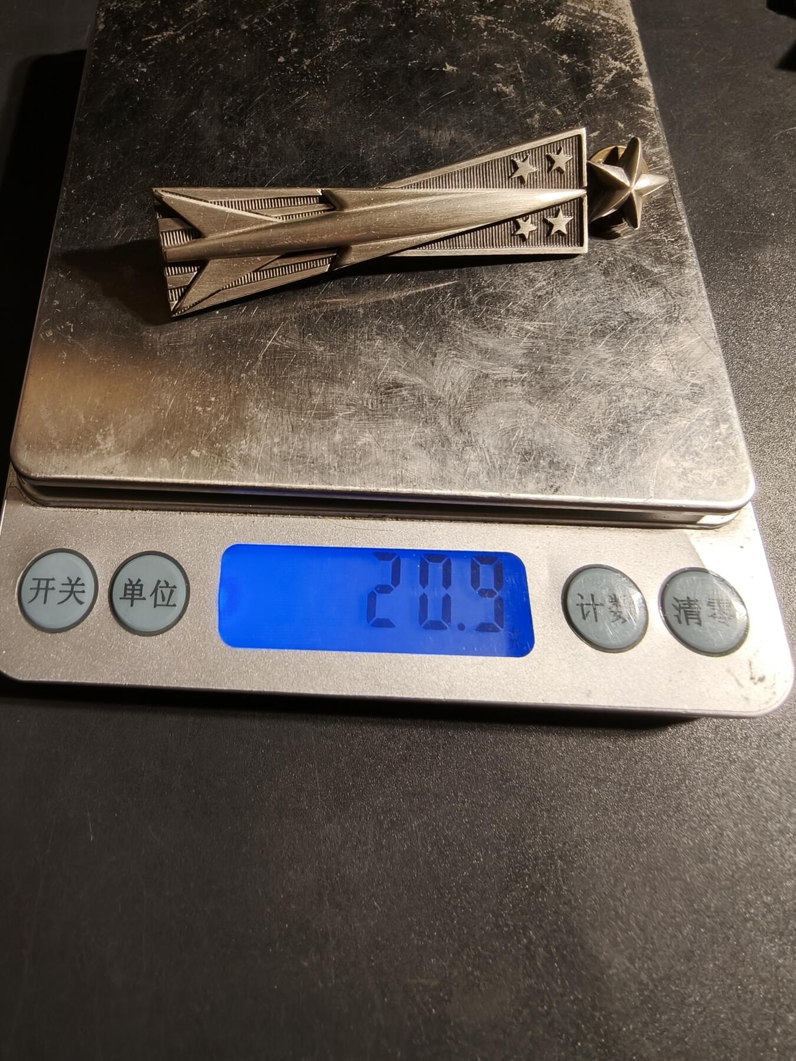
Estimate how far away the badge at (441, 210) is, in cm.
10.6
